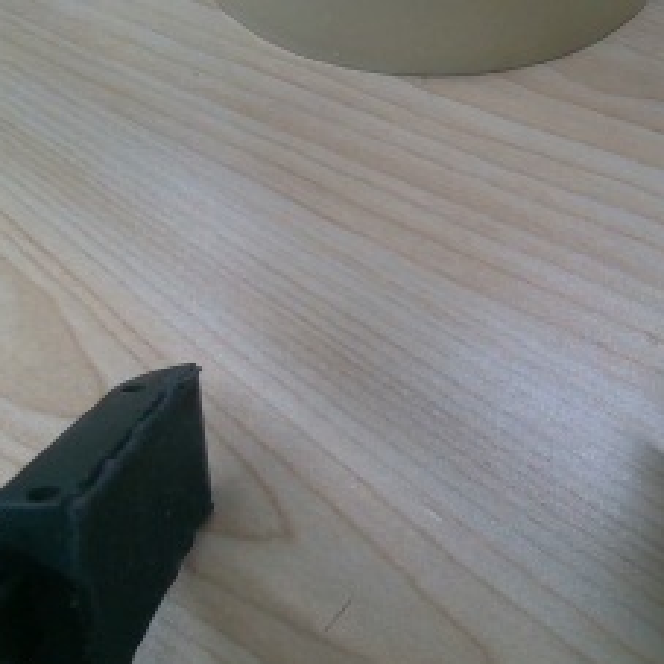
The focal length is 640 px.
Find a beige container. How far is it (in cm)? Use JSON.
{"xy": [413, 36], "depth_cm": 14.1}
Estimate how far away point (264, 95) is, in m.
0.147
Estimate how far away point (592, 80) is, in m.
0.149
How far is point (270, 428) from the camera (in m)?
0.106
